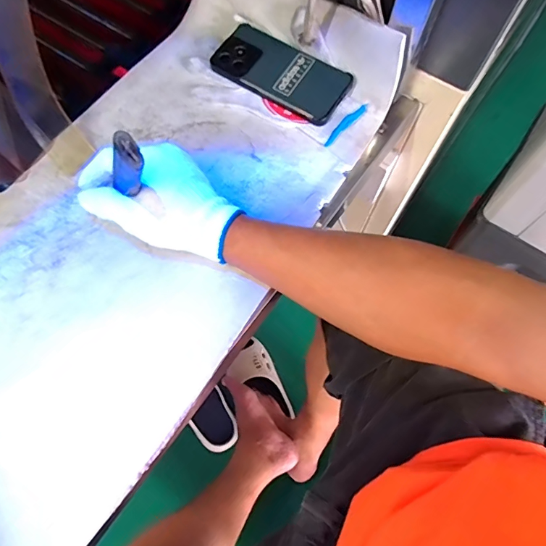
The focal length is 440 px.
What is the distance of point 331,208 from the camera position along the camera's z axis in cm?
49.0

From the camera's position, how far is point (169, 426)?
14.93 inches

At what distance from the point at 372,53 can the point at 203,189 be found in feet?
0.852

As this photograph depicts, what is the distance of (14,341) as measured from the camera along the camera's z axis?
0.401m

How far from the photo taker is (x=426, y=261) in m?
0.348

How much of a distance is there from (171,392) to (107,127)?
30.8 centimetres

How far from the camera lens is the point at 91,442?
371 millimetres

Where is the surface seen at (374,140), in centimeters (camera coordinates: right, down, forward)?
(12.3, -16.0, 52.9)

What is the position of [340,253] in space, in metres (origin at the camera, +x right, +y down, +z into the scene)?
(0.057, -0.016, 0.365)

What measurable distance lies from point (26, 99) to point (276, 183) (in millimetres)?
263

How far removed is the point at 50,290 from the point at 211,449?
73.6 cm

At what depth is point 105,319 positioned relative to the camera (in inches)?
16.44

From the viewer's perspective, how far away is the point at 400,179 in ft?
2.313

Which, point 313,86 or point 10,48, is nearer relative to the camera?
point 10,48

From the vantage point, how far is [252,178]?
1.612 ft

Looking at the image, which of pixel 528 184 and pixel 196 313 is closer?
pixel 196 313

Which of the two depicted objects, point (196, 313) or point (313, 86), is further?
point (313, 86)

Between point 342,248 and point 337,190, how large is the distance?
14.9 centimetres

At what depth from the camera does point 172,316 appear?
1.385ft

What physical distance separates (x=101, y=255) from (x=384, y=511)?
1.190 feet

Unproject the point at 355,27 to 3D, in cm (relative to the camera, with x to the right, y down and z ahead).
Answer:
(9.5, -28.1, 50.1)

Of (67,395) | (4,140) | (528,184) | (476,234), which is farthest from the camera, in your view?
(476,234)

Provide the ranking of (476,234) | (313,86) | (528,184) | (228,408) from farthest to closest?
(228,408) → (476,234) → (528,184) → (313,86)
